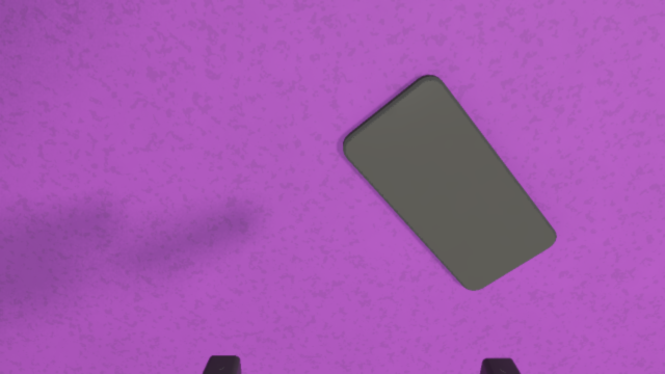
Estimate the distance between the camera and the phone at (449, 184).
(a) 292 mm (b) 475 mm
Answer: a
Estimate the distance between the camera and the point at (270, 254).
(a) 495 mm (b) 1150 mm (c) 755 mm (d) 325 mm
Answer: d
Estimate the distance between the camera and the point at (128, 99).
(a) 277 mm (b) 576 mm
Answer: a
